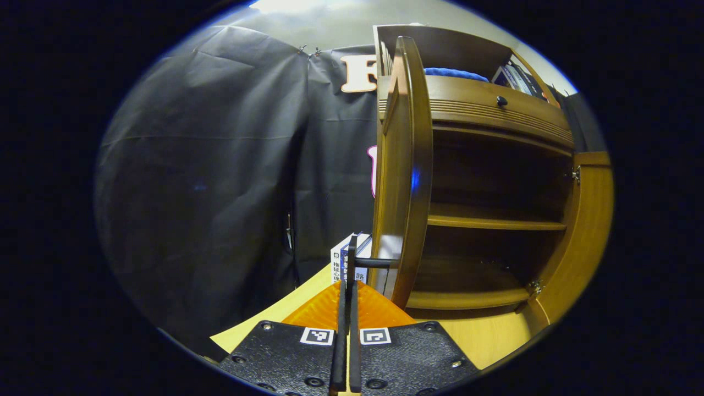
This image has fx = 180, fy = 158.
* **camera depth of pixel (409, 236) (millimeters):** 118
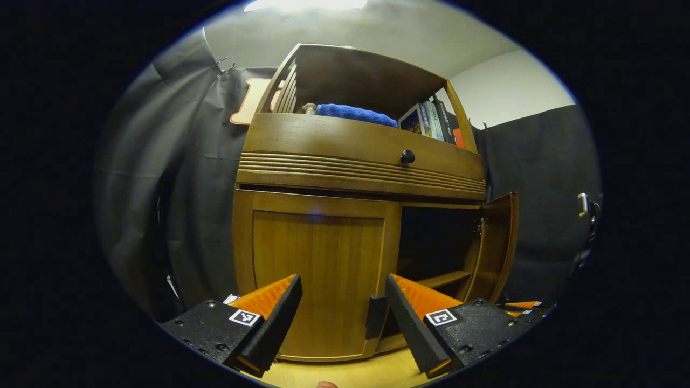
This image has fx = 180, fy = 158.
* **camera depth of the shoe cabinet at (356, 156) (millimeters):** 264
